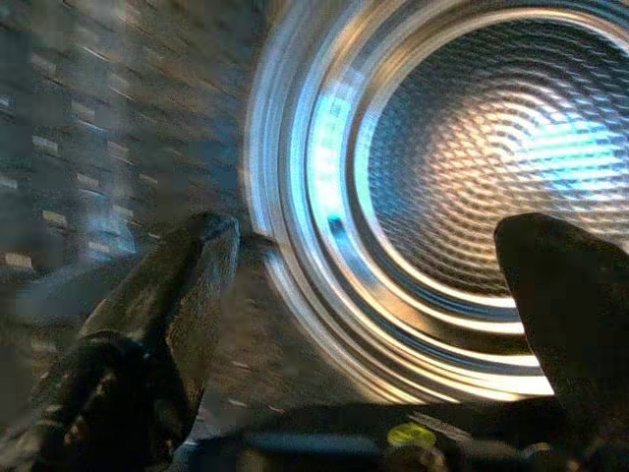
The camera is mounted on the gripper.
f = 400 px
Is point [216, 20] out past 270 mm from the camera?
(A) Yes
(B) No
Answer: (A) Yes
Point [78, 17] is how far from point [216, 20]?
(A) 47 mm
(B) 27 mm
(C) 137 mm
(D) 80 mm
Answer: (C) 137 mm
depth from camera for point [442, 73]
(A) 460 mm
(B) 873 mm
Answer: (A) 460 mm
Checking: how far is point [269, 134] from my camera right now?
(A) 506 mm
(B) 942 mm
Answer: (A) 506 mm
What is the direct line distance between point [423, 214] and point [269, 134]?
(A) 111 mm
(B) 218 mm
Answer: (B) 218 mm
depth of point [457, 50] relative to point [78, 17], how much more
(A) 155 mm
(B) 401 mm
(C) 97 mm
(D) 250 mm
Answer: (C) 97 mm
